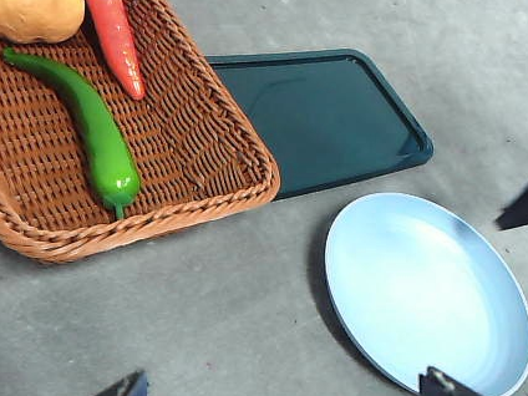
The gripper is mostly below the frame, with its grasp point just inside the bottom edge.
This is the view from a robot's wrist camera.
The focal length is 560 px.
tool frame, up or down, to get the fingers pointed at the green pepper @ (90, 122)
up
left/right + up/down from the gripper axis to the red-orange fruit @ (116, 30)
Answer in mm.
left 131 millimetres, up 94 millimetres
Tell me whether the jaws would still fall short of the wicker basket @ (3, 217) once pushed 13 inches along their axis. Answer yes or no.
no
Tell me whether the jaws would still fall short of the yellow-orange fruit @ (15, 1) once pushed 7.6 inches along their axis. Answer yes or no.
yes
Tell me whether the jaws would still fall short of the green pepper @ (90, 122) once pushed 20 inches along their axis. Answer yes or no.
no
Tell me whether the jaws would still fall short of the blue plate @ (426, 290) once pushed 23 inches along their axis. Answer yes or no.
no
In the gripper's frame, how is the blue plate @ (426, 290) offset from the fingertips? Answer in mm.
right 123 millimetres, down 116 millimetres, forward 343 millimetres
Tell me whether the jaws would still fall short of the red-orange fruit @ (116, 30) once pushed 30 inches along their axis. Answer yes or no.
no
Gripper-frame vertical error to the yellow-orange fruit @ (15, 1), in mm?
up 111 millimetres
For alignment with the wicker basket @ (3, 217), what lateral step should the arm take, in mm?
left 150 millimetres
